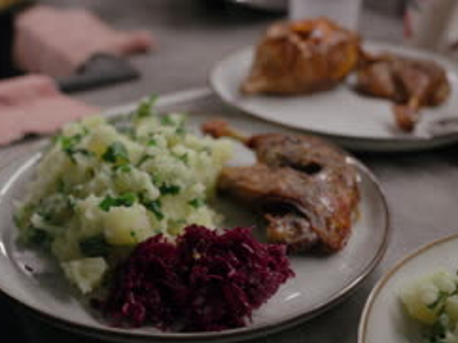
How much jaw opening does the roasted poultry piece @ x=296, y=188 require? approximately 0.075 meters
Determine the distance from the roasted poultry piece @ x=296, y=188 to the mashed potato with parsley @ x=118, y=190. approximately 0.122 meters
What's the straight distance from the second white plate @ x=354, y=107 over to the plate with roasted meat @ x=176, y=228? approximately 0.296 meters
